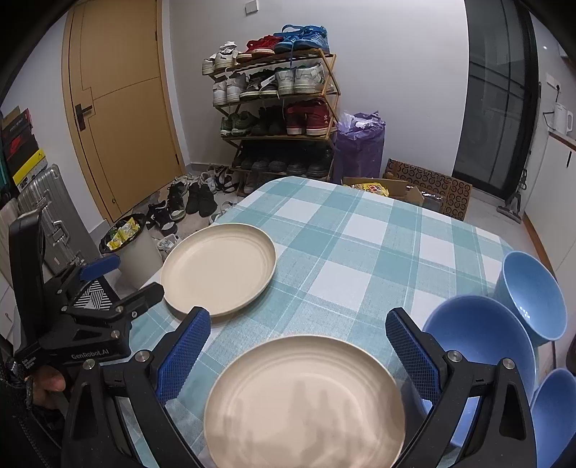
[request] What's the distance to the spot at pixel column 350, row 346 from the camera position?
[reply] 23.3 centimetres
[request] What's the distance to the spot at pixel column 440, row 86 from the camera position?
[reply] 72.7 centimetres
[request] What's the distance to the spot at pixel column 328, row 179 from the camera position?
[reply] 114.6 centimetres
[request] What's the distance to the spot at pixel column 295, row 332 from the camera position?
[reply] 29.0 centimetres
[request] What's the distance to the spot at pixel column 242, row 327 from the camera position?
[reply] 29.5 centimetres
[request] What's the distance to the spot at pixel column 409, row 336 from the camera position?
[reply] 8.2 centimetres
